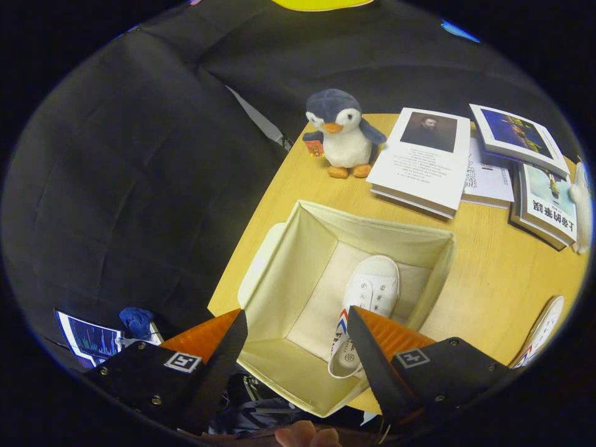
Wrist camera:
**How far away from the viewer does the cream fabric storage box located at (290, 261) sit?
[1] 14.6 cm [2] 29.8 cm**
2

**In this image, is the spot at pixel (274, 154) over 82 cm away from the camera?
[1] Yes [2] No**
1

**Estimate the distance that separates the cream fabric storage box located at (290, 261) and the spot at pixel (138, 220).
[1] 115.9 cm [2] 68.3 cm**
2

**Tell me if the spot at pixel (267, 225) is beyond 88 cm from the camera.
[1] Yes [2] No**
2

**What distance is the spot at pixel (138, 220) from the camera at?
[1] 60.8 cm [2] 28.4 cm [3] 6.2 cm [4] 13.2 cm**
1

**What is the distance between the camera and the spot at pixel (194, 124)?
[1] 69.7 cm [2] 32.9 cm**
1

**what is distance of the spot at pixel (265, 356) to the camera
[1] 16.3 cm [2] 24.5 cm [3] 10.9 cm [4] 36.6 cm**
2

**From the camera, how far is the spot at pixel (267, 120)?
[1] 195.8 cm [2] 110.1 cm**
2

